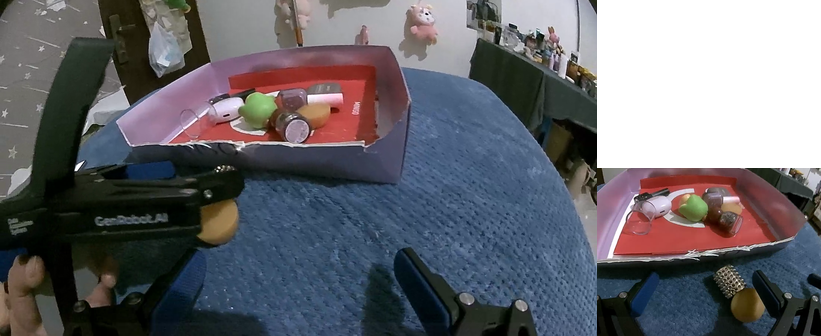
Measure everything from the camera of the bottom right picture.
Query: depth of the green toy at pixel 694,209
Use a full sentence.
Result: Seen from the camera, the green toy at pixel 694,209 lies at a depth of 16.3 cm.
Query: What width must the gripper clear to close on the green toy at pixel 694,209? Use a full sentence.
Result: The real-world width of the green toy at pixel 694,209 is close to 3.7 cm.
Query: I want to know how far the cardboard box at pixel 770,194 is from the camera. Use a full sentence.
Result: The depth of the cardboard box at pixel 770,194 is 19.3 cm.
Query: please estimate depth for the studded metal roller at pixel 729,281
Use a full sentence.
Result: Measured from the camera, the studded metal roller at pixel 729,281 is 10.4 cm away.
